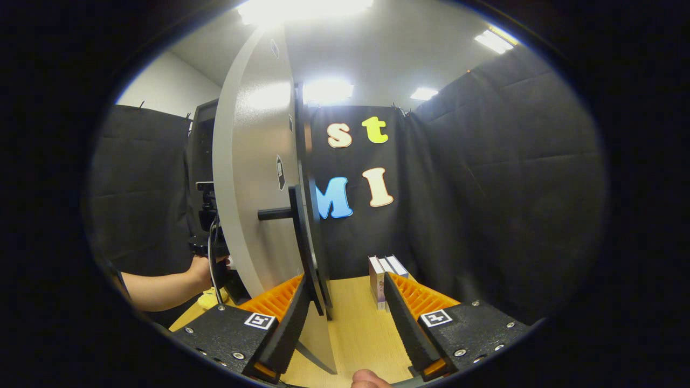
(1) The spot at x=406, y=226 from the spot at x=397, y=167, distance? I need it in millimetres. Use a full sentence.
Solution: The vector from the spot at x=406, y=226 to the spot at x=397, y=167 has a length of 458 millimetres.
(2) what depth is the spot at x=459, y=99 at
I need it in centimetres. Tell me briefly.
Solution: The spot at x=459, y=99 sits 62 centimetres from the camera.
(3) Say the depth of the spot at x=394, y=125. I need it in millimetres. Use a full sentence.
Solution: In this image, the depth of the spot at x=394, y=125 is roughly 1196 millimetres.
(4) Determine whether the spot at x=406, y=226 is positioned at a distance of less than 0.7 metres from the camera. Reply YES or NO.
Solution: NO
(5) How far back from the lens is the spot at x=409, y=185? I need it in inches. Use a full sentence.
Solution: The spot at x=409, y=185 lies at roughly 42 inches from the camera.
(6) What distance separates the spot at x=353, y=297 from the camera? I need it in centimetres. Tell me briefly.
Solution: The spot at x=353, y=297 sits 64 centimetres from the camera.
